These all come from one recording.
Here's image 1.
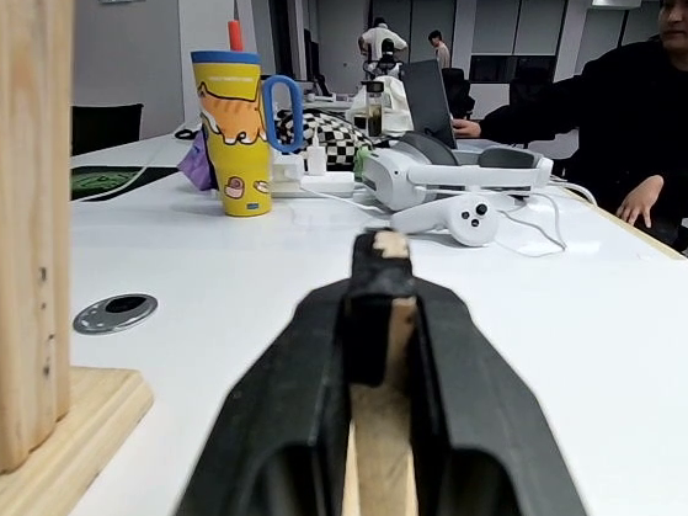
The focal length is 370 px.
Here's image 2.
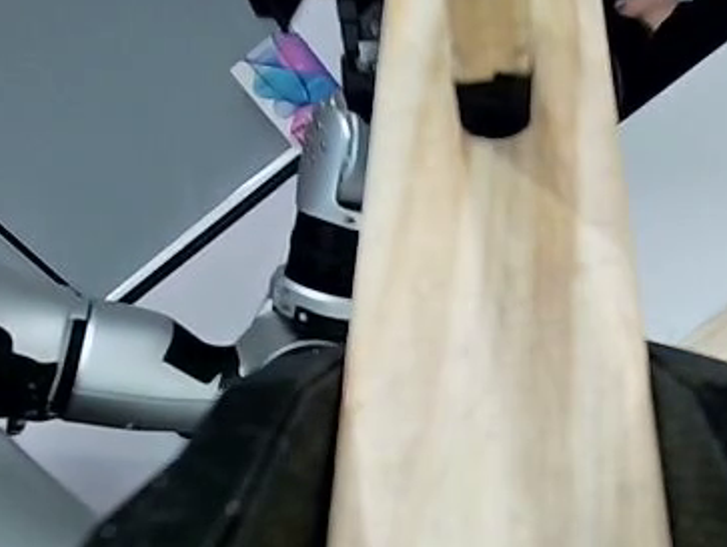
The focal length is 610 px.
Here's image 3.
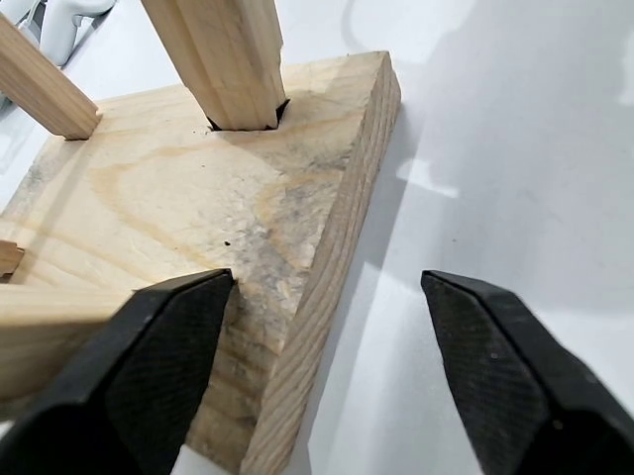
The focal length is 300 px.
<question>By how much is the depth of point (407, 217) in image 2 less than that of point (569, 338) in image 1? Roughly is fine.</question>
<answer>17 cm.</answer>
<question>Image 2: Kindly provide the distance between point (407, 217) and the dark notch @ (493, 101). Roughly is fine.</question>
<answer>2 cm.</answer>
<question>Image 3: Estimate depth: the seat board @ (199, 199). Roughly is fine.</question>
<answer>12 cm.</answer>
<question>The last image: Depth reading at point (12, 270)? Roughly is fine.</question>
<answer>15 cm.</answer>
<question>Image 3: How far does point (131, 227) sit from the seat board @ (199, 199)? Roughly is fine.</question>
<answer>4 cm.</answer>
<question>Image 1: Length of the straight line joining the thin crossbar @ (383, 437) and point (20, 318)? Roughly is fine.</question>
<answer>14 cm.</answer>
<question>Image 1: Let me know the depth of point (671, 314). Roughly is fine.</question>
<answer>28 cm.</answer>
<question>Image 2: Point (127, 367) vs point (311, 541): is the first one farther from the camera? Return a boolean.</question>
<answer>True</answer>
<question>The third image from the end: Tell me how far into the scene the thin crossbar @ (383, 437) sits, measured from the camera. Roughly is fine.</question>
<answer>8 cm.</answer>
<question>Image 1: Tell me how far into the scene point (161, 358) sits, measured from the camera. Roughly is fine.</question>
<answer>25 cm.</answer>
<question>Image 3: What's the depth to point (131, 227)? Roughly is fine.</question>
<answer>13 cm.</answer>
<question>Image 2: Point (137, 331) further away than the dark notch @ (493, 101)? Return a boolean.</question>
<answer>True</answer>
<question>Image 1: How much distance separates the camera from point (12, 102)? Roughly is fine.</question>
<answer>12 cm.</answer>
